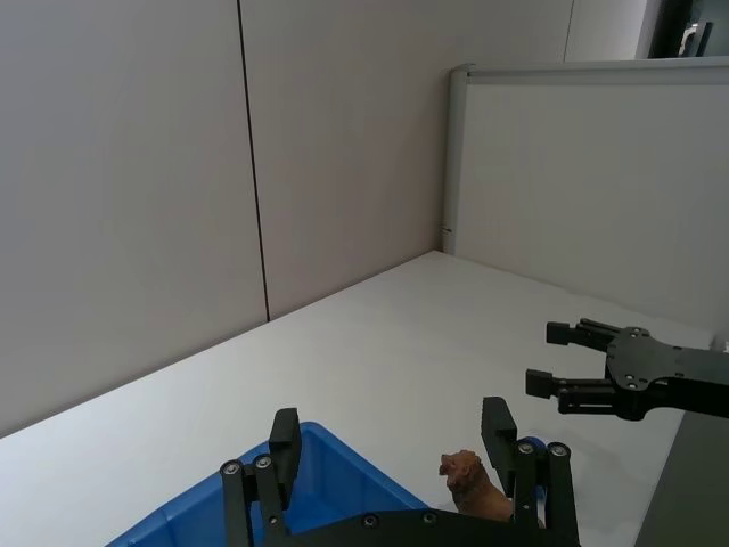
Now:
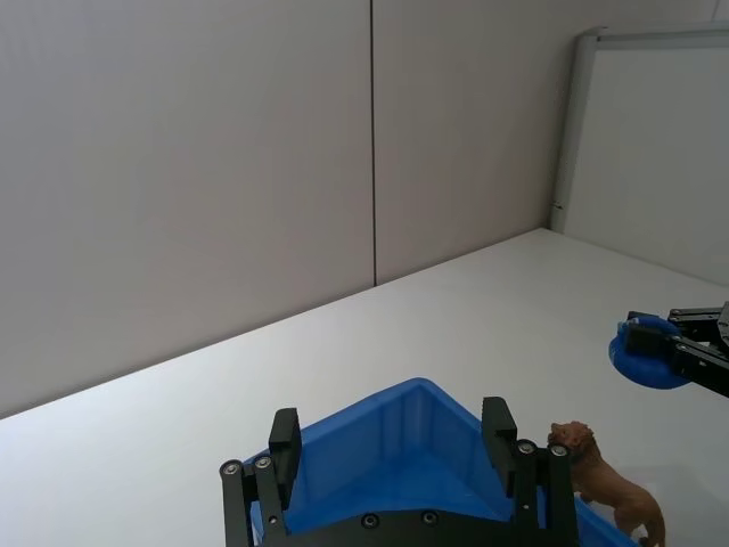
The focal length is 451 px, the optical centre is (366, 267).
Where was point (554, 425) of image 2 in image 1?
[443, 456]
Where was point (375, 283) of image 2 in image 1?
[268, 318]
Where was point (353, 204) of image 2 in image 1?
[238, 238]
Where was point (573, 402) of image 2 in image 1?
[466, 426]
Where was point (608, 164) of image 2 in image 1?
[487, 189]
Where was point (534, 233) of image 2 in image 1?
[427, 256]
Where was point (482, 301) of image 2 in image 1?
[377, 329]
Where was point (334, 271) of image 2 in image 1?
[221, 310]
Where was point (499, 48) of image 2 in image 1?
[378, 80]
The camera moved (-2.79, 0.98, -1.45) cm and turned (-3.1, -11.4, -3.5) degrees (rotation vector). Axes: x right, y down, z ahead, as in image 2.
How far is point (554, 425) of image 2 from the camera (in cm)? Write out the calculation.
Same point in image 1: (443, 456)
Lens distortion: small
With the camera's turn undone = (443, 456) rotated by (3.1, 11.4, 3.5) degrees = (525, 444)
Shift in x = 525 - 554 = -29 px
Pixels from centre = 525 - 366 = 159 px
Depth = (focal length · move right - pixels from centre · move ahead) / shift = (451 · (-2.79) - 159 · (-1.45)) / (-29) = (-1258.29 - (-230.55)) / (-29) = -1027.74 / (-29) = 35.4 cm
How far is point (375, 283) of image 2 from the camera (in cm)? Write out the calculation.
Same point in image 1: (268, 318)
Lens distortion: small
With the camera's turn undone = (268, 318) rotated by (3.1, 11.4, 3.5) degrees = (357, 289)
Shift in x = 357 - 375 = -18 px
Pixels from centre = 357 - 366 = -9 px
Depth = (focal length · move right - pixels from centre · move ahead) / shift = (451 · (-2.79) - (-9) · (-1.45)) / (-18) = (-1258.29 - 13.05) / (-18) = -1271.34 / (-18) = 70.6 cm
